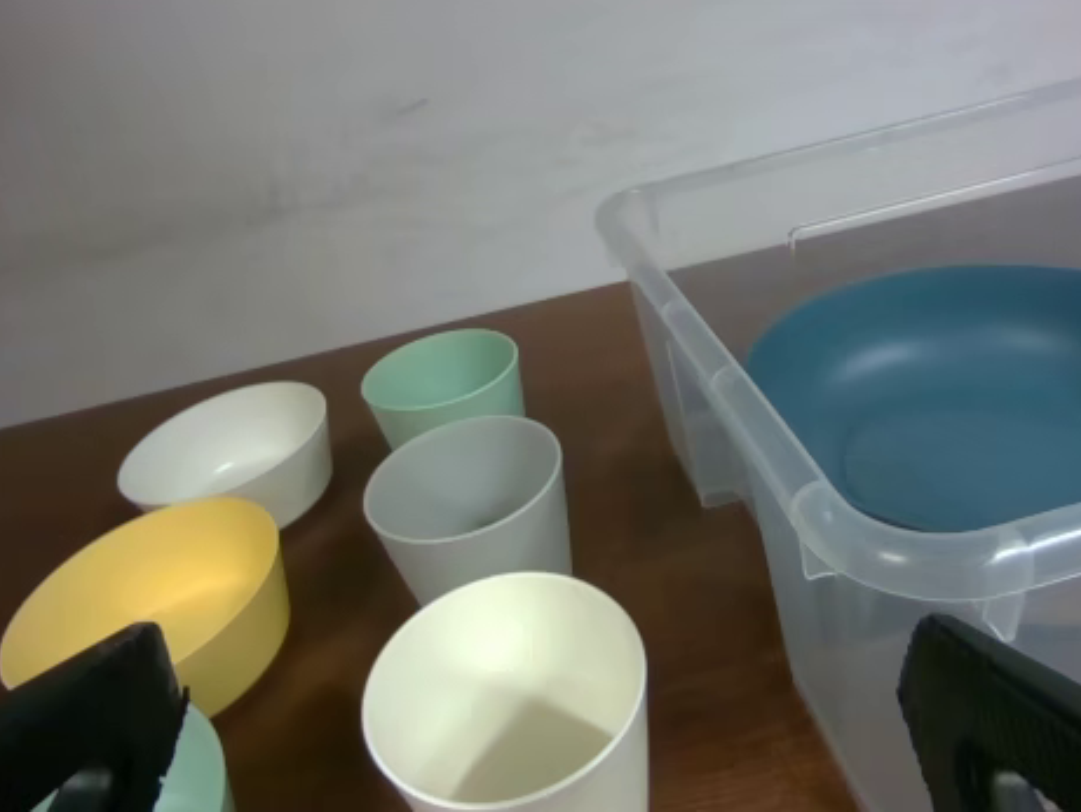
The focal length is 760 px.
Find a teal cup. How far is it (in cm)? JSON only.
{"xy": [444, 379], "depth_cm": 39.9}
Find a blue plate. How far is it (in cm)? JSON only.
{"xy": [993, 393], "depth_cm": 35.9}
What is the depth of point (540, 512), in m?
0.268
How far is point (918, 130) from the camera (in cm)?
36.6
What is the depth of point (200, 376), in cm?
63.6
